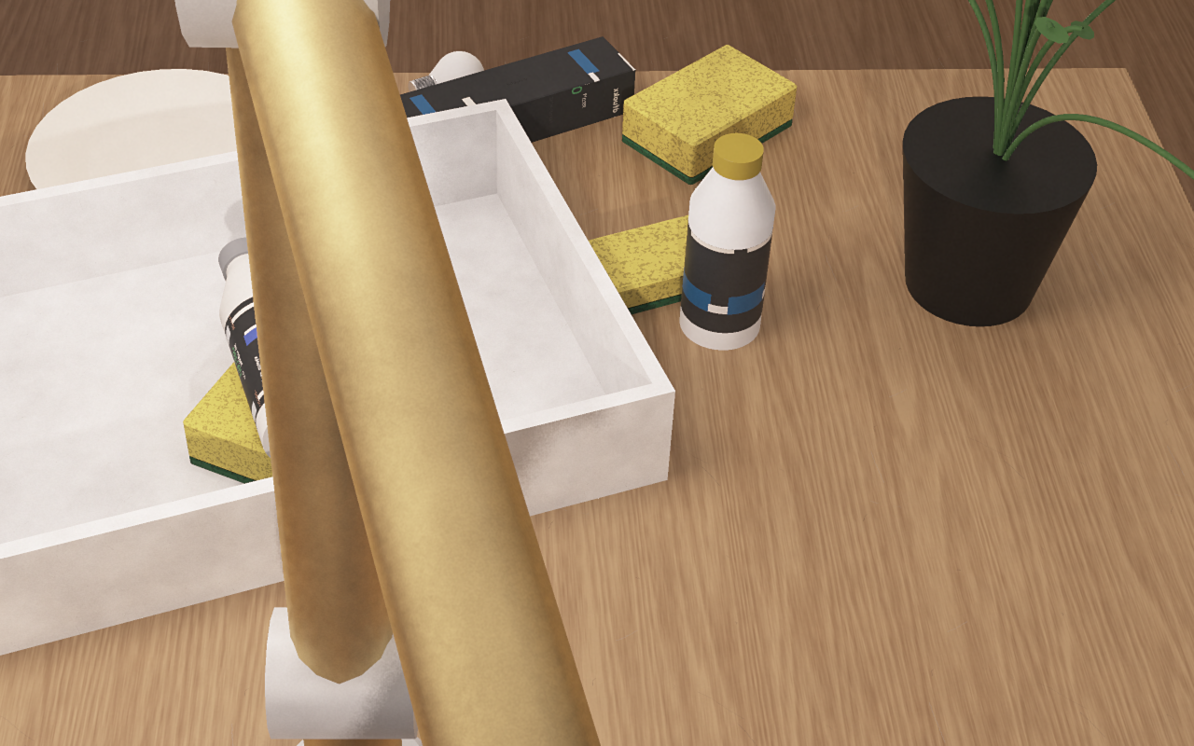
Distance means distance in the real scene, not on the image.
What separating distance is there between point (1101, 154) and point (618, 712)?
0.62 meters

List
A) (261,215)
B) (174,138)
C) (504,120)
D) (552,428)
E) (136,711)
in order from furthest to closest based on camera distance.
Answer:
(174,138), (504,120), (552,428), (136,711), (261,215)

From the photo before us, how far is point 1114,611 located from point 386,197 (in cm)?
62.8

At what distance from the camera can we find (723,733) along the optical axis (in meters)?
0.95

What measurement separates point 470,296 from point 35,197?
28.2 cm

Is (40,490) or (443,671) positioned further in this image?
(40,490)

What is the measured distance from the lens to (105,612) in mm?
974

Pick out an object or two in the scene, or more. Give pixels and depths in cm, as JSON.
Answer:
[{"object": "sponge", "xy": [706, 111], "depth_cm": 128.3}]

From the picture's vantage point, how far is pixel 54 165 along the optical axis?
4.114 feet

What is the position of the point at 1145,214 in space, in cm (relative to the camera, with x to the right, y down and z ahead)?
(39.1, -11.2, 127.4)

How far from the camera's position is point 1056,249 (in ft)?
3.77

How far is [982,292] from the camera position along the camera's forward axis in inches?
45.46

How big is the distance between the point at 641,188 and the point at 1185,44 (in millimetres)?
1565

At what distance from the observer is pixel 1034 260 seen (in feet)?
3.73

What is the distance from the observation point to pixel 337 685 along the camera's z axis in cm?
78.8

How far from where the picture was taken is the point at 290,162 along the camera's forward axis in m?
0.54

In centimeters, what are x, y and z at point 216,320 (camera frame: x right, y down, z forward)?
(-24.6, -3.4, 115.9)

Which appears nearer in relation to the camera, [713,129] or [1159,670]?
[1159,670]
